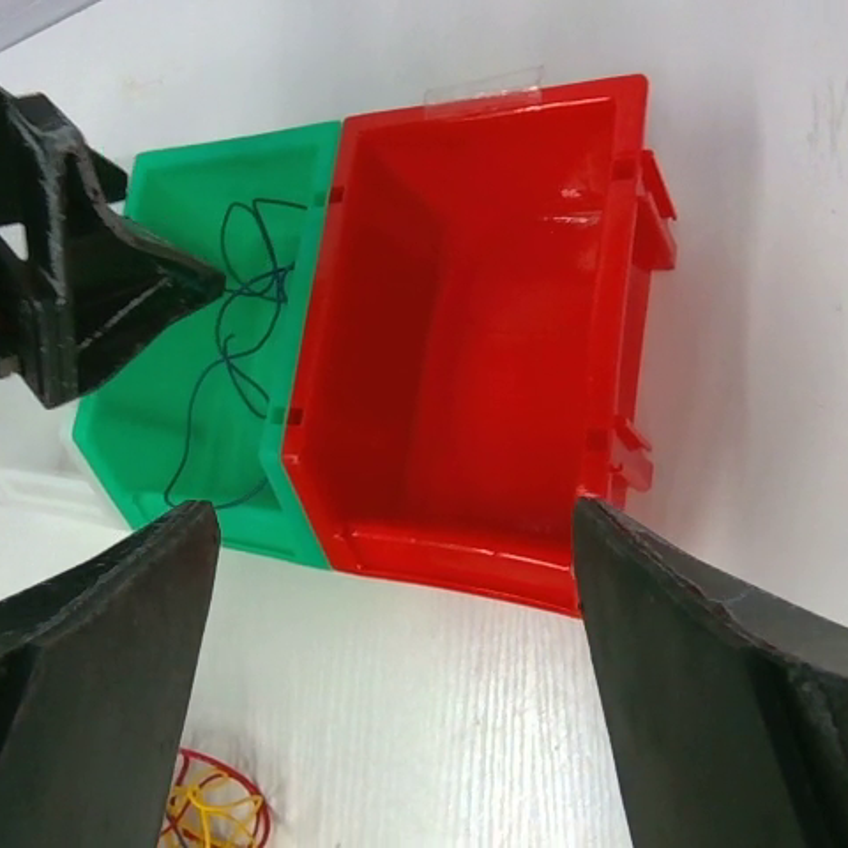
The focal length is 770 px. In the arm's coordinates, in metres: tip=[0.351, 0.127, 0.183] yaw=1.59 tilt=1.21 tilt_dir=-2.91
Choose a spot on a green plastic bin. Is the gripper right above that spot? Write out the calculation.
Green plastic bin: at (262, 172)
Where the gripper would land: (610, 574)
Offset right in the image ~ -0.127 m
Offset up in the image ~ 0.178 m
Image right, in the arm's axes = (cos(yaw), sin(yaw)) = (cos(1.59), sin(1.59)) = (-0.019, 1.000)
Image up, in the arm's axes = (-sin(yaw), cos(yaw)) = (-1.000, -0.019)
Move = offset right * image right + offset up * image up = -0.127 * (-0.019, 1.000) + 0.178 * (-1.000, -0.019) = (-0.176, -0.130) m
New position = tip + move = (0.351, 0.127) + (-0.176, -0.130) = (0.175, -0.003) m
Length of the move = sqrt((-0.176)**2 + (-0.130)**2) = 0.219 m
Lined up (within 0.02 m)? 0.219 >= 0.02, so no
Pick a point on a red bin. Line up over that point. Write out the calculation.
Red bin: at (497, 237)
Where the gripper would land: (610, 574)
Offset right in the image ~ -0.039 m
Offset up in the image ~ 0.153 m
Image right, in the arm's axes = (cos(yaw), sin(yaw)) = (cos(1.59), sin(1.59)) = (-0.019, 1.000)
Image up, in the arm's axes = (-sin(yaw), cos(yaw)) = (-1.000, -0.019)
Move = offset right * image right + offset up * image up = -0.039 * (-0.019, 1.000) + 0.153 * (-1.000, -0.019) = (-0.152, -0.042) m
New position = tip + move = (0.351, 0.127) + (-0.152, -0.042) = (0.199, 0.085) m
Length of the move = sqrt((-0.152)**2 + (-0.042)**2) = 0.158 m
Lined up to begin with (within 0.02 m)? 0.158 >= 0.02, so no
